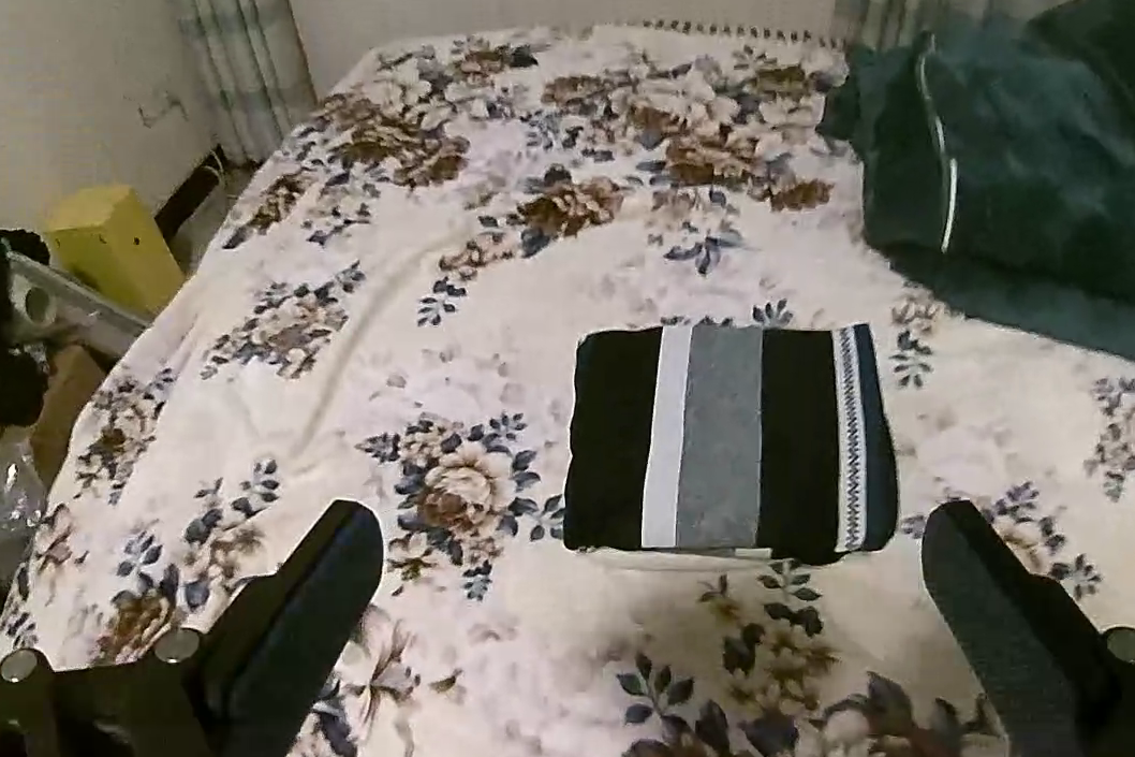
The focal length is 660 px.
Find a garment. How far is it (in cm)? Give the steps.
Pixel: (706, 434)
Endpoints: (572, 444), (890, 444)
Size in pixels = 890 - 572 = 318 px
True size ≈ 27.4 cm
Distance from the camera = focal length · true size / size in pixels = 660 · 27.4 / 318 = 56.9 cm
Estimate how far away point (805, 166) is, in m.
0.941
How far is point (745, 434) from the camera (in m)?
0.547
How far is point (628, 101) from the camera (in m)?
1.056
